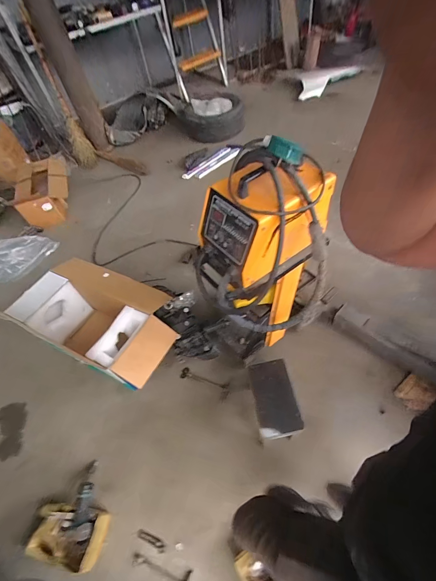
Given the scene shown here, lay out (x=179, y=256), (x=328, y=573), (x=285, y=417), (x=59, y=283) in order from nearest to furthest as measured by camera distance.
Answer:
(x=328, y=573) → (x=285, y=417) → (x=59, y=283) → (x=179, y=256)

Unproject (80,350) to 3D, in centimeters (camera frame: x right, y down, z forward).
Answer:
(-87.4, 41.1, 181.5)

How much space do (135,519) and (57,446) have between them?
2.057 ft

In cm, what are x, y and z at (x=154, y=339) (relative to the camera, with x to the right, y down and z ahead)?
(-32.0, 27.4, 144.0)

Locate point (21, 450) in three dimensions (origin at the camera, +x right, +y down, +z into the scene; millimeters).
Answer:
(-1044, 870, 1437)

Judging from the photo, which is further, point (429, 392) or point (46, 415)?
point (46, 415)

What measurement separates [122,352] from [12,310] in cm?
72.4

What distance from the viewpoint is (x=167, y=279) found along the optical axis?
2.079 metres

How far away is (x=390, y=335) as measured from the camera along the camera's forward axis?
52.24 inches

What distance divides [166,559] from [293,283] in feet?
4.376

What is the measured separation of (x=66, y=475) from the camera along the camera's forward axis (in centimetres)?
131.0

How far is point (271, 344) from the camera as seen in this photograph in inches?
59.05

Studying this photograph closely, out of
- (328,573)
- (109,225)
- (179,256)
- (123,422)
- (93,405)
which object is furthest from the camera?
(109,225)

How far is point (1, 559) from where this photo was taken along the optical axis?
105.5 centimetres

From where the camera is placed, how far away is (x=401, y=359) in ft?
4.254

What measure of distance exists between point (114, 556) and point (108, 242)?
212.6 cm

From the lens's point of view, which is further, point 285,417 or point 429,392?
point 429,392

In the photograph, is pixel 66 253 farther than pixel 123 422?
Yes

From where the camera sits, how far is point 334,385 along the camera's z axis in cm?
138.8

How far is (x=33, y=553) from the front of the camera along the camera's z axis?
1016 millimetres

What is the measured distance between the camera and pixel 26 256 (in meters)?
2.325

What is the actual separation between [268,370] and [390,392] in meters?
0.643

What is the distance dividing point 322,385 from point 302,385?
0.350 ft
